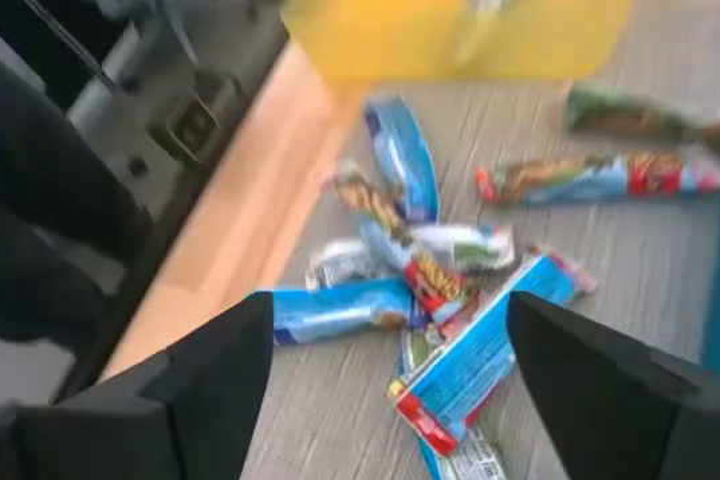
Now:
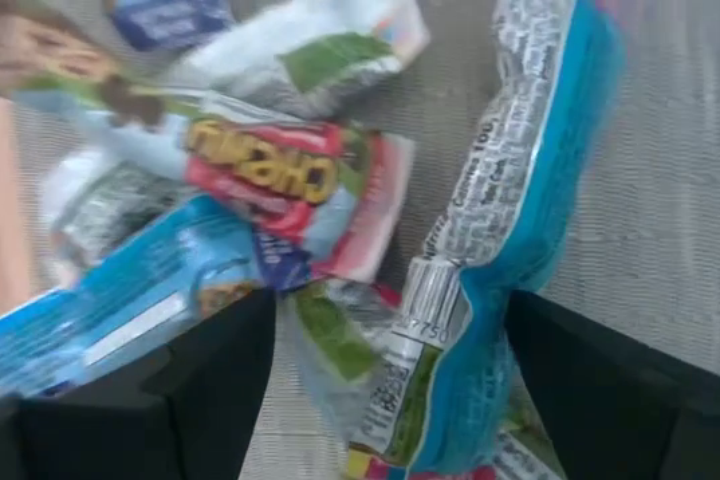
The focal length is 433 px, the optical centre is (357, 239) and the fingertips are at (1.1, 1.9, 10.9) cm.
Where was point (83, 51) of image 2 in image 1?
[392, 213]
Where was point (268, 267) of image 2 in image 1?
[413, 315]
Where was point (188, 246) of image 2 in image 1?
[385, 294]
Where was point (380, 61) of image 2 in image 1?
[491, 261]
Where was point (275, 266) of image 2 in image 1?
[415, 316]
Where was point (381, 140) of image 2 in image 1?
[479, 290]
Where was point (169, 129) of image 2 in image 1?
[410, 250]
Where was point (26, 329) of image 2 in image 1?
[287, 300]
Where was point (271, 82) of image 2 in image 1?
[445, 250]
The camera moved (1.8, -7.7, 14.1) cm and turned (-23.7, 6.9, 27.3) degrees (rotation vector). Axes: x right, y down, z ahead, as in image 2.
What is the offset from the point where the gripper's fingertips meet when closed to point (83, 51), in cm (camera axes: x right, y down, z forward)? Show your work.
In image 1: (392, 213)
Lens distortion: small
With the camera's turn undone = (392, 213) rotated by (23.7, -6.9, -27.3) degrees = (278, 22)
Shift in x = 278 - 83 = 195 px
Pixels from centre = 278 - 357 = -79 px
Depth = (focal length × move right - pixels from centre × move ahead) / shift = (433 × 1.8 - (-79) × 14.1) / 195 = (779.4 - (-1113.9)) / 195 = 1893.3 / 195 = 9.7 cm
Right of the camera = (x - centre x) × depth / focal length = (83 - 357) × 9.7 / 433 = -6.1 cm
Down from the camera = (y - centre y) × depth / focal length = (51 - 239) × 9.7 / 433 = -4.2 cm
From the fingertips = (right, down, depth) - fingertips = (-6.1, -4.2, 9.7) - (1.1, 1.9, 10.9) = (-7.2, -6.1, -1.2) cm
Would closing now pinch that exact spot? no
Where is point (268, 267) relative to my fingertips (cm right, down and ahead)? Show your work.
In image 1: (413, 315)
Lens distortion: small
With the camera's turn undone = (413, 315) rotated by (23.7, -6.9, -27.3) degrees = (348, 117)
Shift in y = 117 - 267 = -150 px
Pixels from centre = 117 - 239 = -122 px
Depth = (focal length × move down - pixels from centre × move ahead) / shift = (433 × (-7.7) - (-122) × 14.1) / (-150) = (-3334.1 - (-1720.2)) / (-150) = -1613.9 / (-150) = 10.8 cm
Right of the camera = (x - centre x) × depth / focal length = (268 - 357) × 10.8 / 433 = -2.2 cm
Down from the camera = (y - centre y) × depth / focal length = (267 - 239) × 10.8 / 433 = 0.7 cm
From the fingertips = (right, down, depth) - fingertips = (-2.2, 0.7, 10.8) - (1.1, 1.9, 10.9) = (-3.3, -1.2, -0.1) cm
Would closing now pinch that exact spot? maybe
